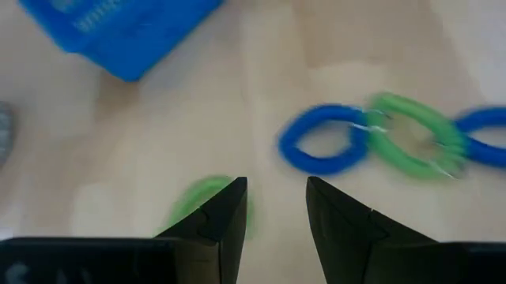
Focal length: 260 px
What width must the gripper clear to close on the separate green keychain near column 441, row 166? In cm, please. approx. 3.9 cm
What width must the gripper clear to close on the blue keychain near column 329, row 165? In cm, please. approx. 5.2 cm
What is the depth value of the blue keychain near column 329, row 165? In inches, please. approx. 5.9 in
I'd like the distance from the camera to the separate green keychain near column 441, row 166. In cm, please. approx. 13.5 cm
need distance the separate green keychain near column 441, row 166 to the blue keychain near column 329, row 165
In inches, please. approx. 2.3 in
